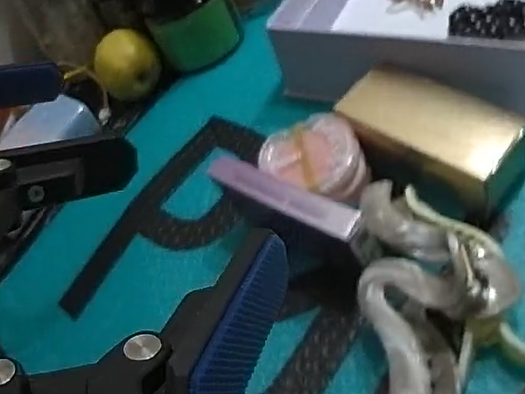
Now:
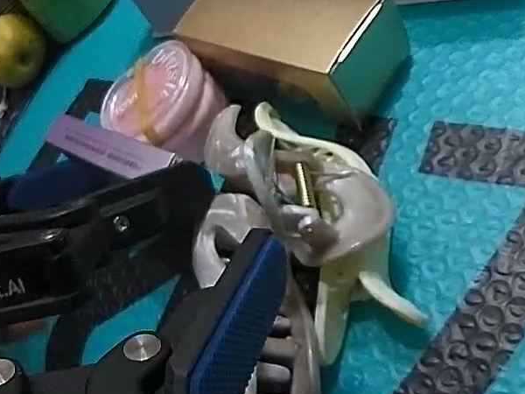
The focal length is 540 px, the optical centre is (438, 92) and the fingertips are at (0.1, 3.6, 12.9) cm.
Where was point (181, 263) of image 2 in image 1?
[329, 299]
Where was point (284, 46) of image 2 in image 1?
[443, 148]
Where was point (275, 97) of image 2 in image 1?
[417, 180]
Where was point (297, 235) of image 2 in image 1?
[457, 299]
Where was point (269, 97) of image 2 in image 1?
[413, 180]
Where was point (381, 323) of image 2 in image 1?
[498, 363]
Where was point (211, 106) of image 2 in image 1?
[363, 177]
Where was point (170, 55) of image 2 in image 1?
[332, 128]
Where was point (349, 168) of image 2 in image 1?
[488, 251]
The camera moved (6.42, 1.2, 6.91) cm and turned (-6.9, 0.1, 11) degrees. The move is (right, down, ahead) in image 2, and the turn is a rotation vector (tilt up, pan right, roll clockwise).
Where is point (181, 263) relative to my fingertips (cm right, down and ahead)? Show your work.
Same point in image 1: (329, 299)
Lens distortion: too large to triangulate
Estimated depth ≈ 19.4 cm
Right of the camera ≈ -10.4 cm
Down from the camera ≈ 6.9 cm
From the fingertips = (right, down, depth) - fingertips = (-10.4, 6.9, 19.4) - (0.1, 3.6, 12.9) = (-10.5, 3.3, 6.5) cm
Between the fingers? no
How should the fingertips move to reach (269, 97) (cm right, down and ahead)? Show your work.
Same point in image 1: (413, 180)
Lens distortion: small
With the camera's turn undone = (413, 180) rotated by (6.9, -0.1, -11) degrees = (423, 118)
Disparity in x = 423 - 269 = 154 px
Pixels from centre = 423 - 438 = -15 px
Depth = (focal length × move right - pixels from centre × move ahead) / disparity = (540 × 6.42 - (-15) × 6.91) / 154 = (3466.8 - (-103.65)) / 154 = 3570.45 / 154 = 23.2 cm
Right of the camera ≈ -7.5 cm
Down from the camera ≈ 0.2 cm
From the fingertips = (right, down, depth) - fingertips = (-7.5, 0.2, 23.2) - (0.1, 3.6, 12.9) = (-7.6, -3.4, 10.3) cm
Between the fingers? no
